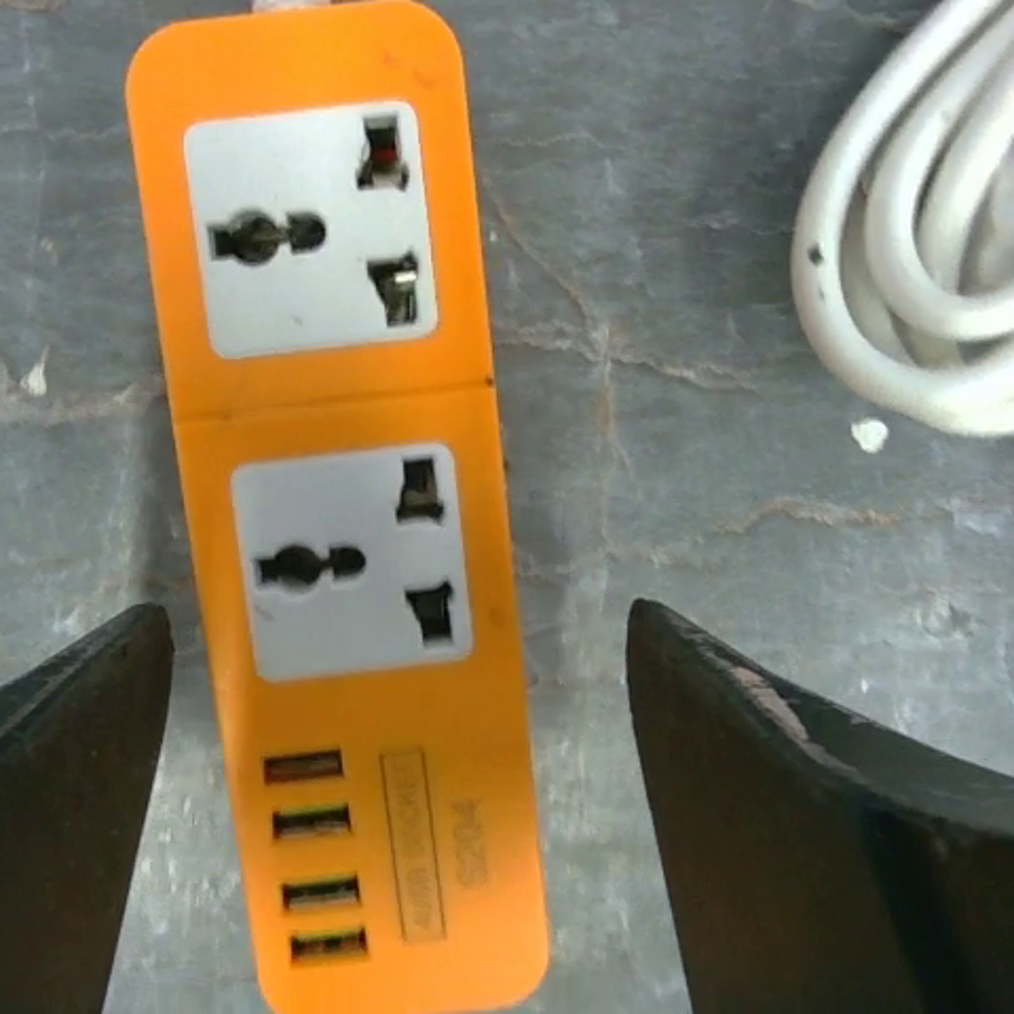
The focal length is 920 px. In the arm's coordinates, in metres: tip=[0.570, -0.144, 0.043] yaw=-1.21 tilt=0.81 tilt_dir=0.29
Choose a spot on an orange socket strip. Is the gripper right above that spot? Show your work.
Orange socket strip: at (377, 750)
Spot straight below the gripper: (395, 624)
Error right in the picture ~ -0.004 m
Error up in the picture ~ -0.019 m
Picture right, in the arm's axes = (cos(yaw), sin(yaw)) = (cos(-1.21), sin(-1.21)) = (0.353, -0.936)
Picture up, in the arm's axes = (-sin(yaw), cos(yaw)) = (0.936, 0.353)
Move = error right * picture right + error up * picture up = -0.004 * (0.353, -0.936) + (-0.019) * (0.936, 0.353) = (-0.019, -0.003) m
New position = tip + move = (0.570, -0.144) + (-0.019, -0.003) = (0.551, -0.147) m
Length of the move = sqrt((-0.019)**2 + (-0.003)**2) = 0.019 m
Lined up (within 0.02 m)? 0.019 < 0.02, so yes
